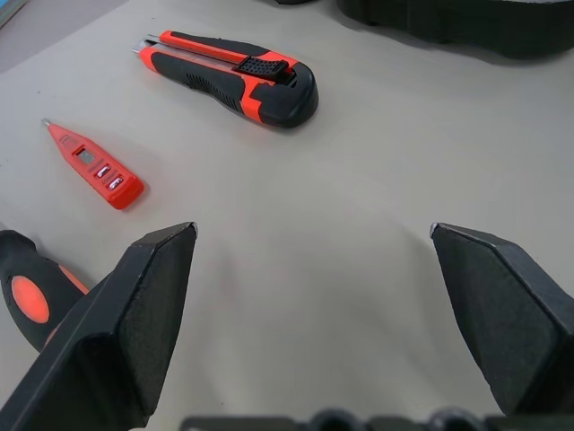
Q1. Which is farther out, the spot at pixel (x=460, y=231) or the spot at pixel (x=264, y=142)?
A) the spot at pixel (x=264, y=142)
B) the spot at pixel (x=460, y=231)
A1. A

Q2. What distance is the spot at pixel (x=302, y=238) from the camera at?
A) 190 mm
B) 279 mm
C) 130 mm
A2. C

Q3. Roughly how much farther back than the spot at pixel (x=221, y=361) is the spot at pixel (x=280, y=127)?
A) 118 mm
B) 54 mm
A3. B

